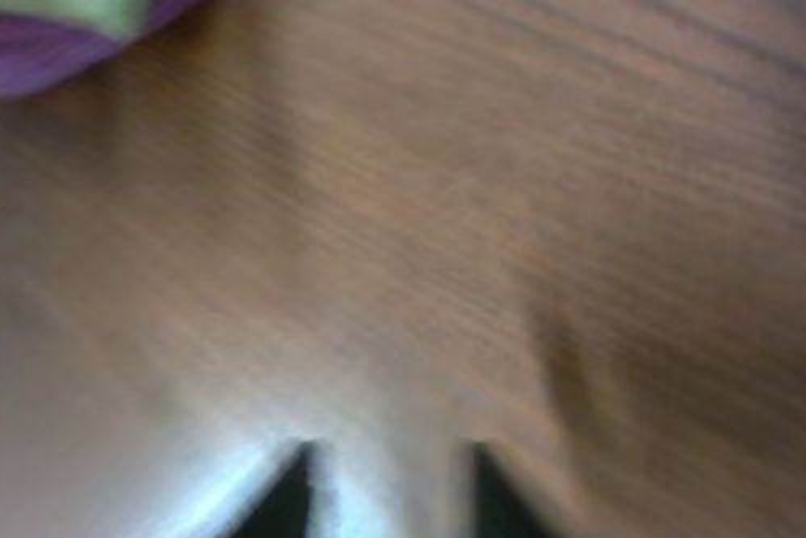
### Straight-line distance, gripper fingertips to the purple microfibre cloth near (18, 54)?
About 25.1 cm.

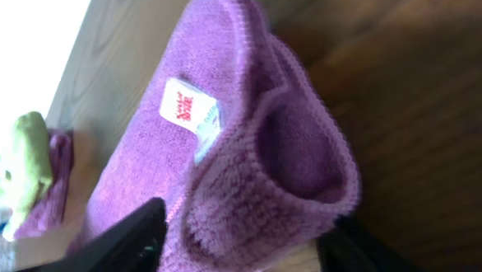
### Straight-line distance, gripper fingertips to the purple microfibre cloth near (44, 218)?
About 39.2 cm.

